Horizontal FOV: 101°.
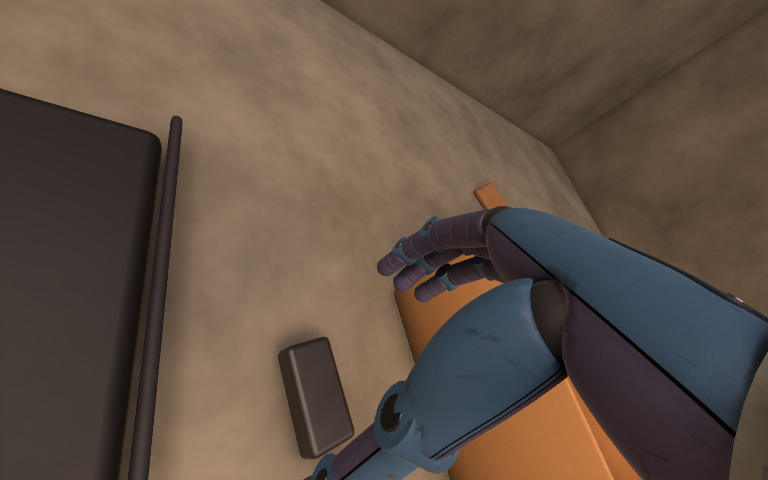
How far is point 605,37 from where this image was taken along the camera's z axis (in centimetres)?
136.2

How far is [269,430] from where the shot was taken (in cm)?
34.1

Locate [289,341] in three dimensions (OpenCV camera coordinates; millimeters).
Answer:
(-120, 129, 400)

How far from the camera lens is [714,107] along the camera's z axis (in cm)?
158.1

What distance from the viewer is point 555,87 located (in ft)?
5.151

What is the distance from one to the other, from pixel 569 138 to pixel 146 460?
96.03 inches

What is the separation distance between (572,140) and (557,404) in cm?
214.9

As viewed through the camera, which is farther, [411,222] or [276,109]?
[411,222]

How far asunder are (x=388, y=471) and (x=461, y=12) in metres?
1.316

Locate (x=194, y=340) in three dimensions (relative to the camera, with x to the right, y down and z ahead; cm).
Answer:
(-20.2, 10.7, 33.5)

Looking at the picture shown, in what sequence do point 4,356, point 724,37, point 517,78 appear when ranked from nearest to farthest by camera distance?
point 4,356 < point 517,78 < point 724,37

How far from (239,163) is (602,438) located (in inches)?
36.89

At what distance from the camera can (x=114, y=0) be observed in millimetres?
468

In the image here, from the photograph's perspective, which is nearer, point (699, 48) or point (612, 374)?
point (612, 374)

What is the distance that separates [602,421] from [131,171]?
43.4 centimetres

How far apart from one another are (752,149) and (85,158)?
7.779 feet

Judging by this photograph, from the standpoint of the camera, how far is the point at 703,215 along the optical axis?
1594 millimetres

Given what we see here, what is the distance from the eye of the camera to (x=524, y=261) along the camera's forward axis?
0.312 ft

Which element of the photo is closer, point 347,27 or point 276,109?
point 276,109

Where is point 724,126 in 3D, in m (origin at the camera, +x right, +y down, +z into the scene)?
(1.678, -0.559, 1.553)

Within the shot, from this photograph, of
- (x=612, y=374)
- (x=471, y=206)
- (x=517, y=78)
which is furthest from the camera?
(x=517, y=78)

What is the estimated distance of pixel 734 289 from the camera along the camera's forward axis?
4.944 feet

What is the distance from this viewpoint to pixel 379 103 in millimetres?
853
